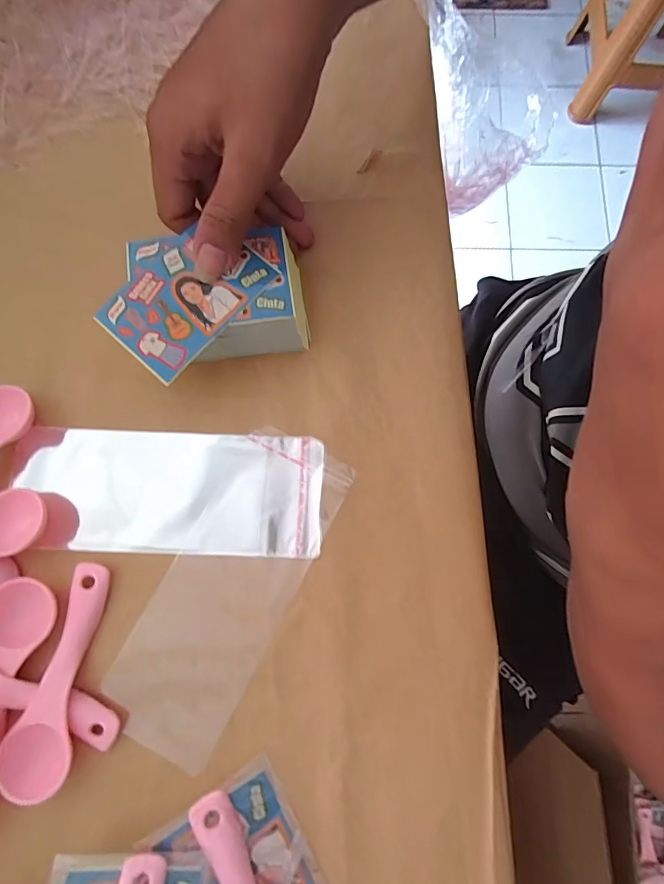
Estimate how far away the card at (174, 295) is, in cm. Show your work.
Edges: (133, 356), (248, 245)
True size ≈ 9.0 cm
Size in pixels = √((248 - 133)² + (356 - 245)²) = 160 px
Focal length ≈ 430 px
Distance = focal length × true size / size in pixels = 430 × 9.0 / 160 = 24.2 cm
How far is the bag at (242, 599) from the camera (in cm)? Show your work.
Edges: (330, 456), (165, 760)
True size ≈ 19.4 cm
Size in pixels = √((330 - 165)² + (760 - 456)²) = 346 px
Distance = focal length × true size / size in pixels = 430 × 19.4 / 346 = 24.1 cm
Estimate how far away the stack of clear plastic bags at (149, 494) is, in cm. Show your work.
Edges: (11, 485), (321, 494)
True size ≈ 18.5 cm
Size in pixels = √((321 - 11)² + (494 - 485)²) = 310 px
Distance = focal length × true size / size in pixels = 430 × 18.5 / 310 = 25.7 cm
